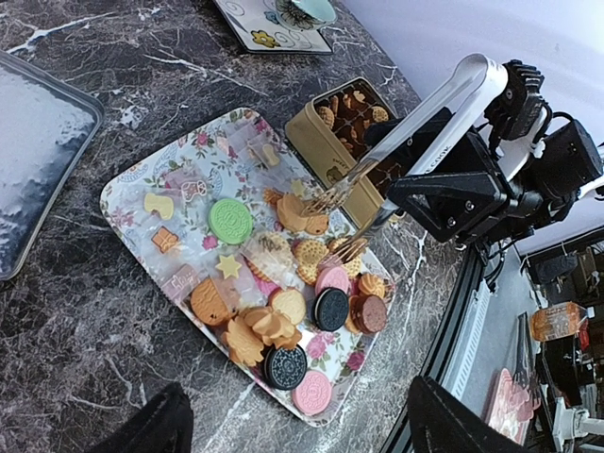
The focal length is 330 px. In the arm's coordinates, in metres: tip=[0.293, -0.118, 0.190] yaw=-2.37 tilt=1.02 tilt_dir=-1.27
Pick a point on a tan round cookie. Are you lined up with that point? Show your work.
Tan round cookie: at (372, 285)
Going straight down, the gripper lands at: (167, 377)
Error right in the picture: about 0.219 m
Error up in the picture: about 0.105 m
Picture right, in the arm's axes = (cos(yaw), sin(yaw)) = (cos(-2.37), sin(-2.37)) = (-0.717, -0.697)
Picture up, in the arm's axes = (-sin(yaw), cos(yaw)) = (0.697, -0.717)
Move = error right * picture right + error up * picture up = 0.219 * (-0.717, -0.697) + 0.105 * (0.697, -0.717) = (-0.084, -0.228) m
New position = tip + move = (0.293, -0.118) + (-0.084, -0.228) = (0.209, -0.346) m
Distance to move = sqrt((-0.084)^2 + (-0.228)^2) = 0.243 m
Lined up (within 0.02 m)? 0.243 >= 0.02, so no
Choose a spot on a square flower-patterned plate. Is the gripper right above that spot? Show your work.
Square flower-patterned plate: at (219, 148)
Going straight down, the gripper lands at: (167, 377)
Error right in the picture: about 0.022 m
Error up in the picture: about 0.222 m
Picture right, in the arm's axes = (cos(yaw), sin(yaw)) = (cos(-2.37), sin(-2.37)) = (-0.717, -0.697)
Picture up, in the arm's axes = (-sin(yaw), cos(yaw)) = (0.697, -0.717)
Move = error right * picture right + error up * picture up = 0.022 * (-0.717, -0.697) + 0.222 * (0.697, -0.717) = (0.139, -0.175) m
New position = tip + move = (0.293, -0.118) + (0.139, -0.175) = (0.432, -0.293) m
Distance to move = sqrt(0.139^2 + (-0.175)^2) = 0.223 m
Lined up (within 0.02 m)? 0.223 >= 0.02, so no
